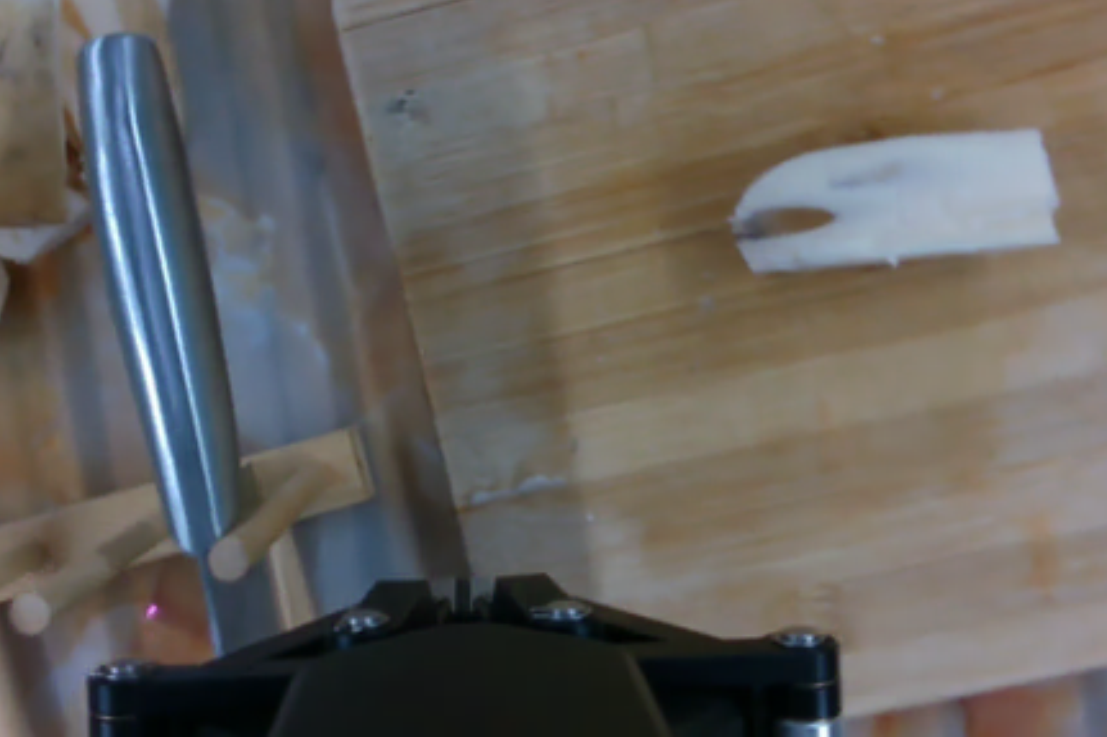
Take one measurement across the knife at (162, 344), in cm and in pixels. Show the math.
Physical span: about 2.0 cm
Opposite edges: (127, 352), (218, 334)
Span in pixels = sqrt((218 - 127)^2 + (352 - 334)^2) = 93 px
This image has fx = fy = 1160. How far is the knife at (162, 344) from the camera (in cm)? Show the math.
Depth = focal length * physical span / span in pixels = 1160 * 2.0 / 93 = 24.9 cm
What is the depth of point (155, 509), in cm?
34.0
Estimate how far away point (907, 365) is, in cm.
31.6
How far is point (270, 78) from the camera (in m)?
0.350
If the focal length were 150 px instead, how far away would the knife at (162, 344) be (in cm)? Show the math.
Depth = focal length * physical span / span in pixels = 150 * 2.0 / 93 = 3.2 cm
